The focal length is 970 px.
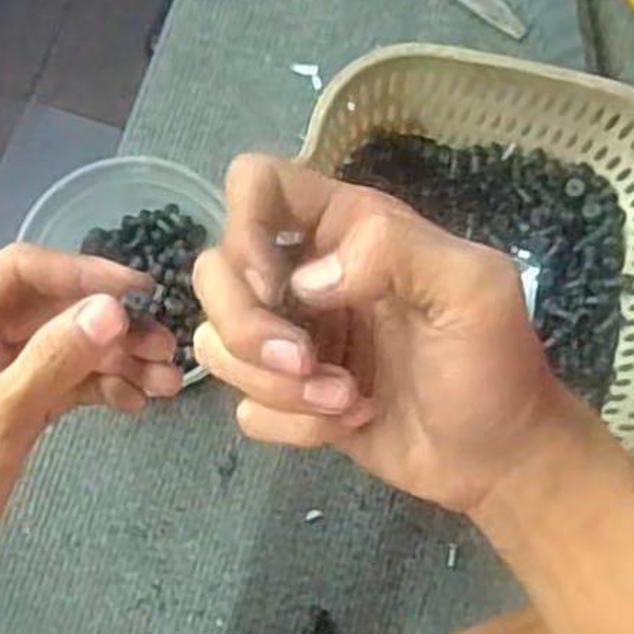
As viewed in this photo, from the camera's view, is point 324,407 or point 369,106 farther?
point 369,106

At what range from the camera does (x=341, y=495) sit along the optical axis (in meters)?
0.506

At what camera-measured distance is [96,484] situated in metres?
0.495

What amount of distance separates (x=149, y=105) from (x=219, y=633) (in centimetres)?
29.4

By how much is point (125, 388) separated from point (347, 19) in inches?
12.38

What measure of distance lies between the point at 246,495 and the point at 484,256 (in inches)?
10.46

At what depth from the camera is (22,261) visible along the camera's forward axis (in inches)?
12.81

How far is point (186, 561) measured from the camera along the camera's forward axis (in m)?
0.491

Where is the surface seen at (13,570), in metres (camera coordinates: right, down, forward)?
(-0.155, 0.130, 0.478)

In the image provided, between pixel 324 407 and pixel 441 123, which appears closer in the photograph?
pixel 324 407

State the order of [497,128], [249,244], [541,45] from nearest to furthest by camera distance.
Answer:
[249,244] < [497,128] < [541,45]

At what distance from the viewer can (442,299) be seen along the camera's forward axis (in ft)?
0.903

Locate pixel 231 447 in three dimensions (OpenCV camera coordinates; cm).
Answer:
(-4.6, 6.9, 50.8)

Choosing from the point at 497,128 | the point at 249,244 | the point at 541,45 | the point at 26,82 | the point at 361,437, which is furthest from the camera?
the point at 26,82

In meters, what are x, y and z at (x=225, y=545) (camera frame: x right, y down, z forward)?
(-0.048, 0.119, 0.496)

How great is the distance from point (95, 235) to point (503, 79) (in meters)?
0.222

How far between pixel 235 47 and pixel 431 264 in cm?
33.4

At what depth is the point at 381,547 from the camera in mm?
505

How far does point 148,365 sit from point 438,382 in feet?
0.350

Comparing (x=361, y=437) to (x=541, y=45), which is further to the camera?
(x=541, y=45)

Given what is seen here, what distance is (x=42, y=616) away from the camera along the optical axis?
476 mm

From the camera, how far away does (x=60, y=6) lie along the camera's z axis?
5.348 ft

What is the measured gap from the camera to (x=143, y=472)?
0.499m
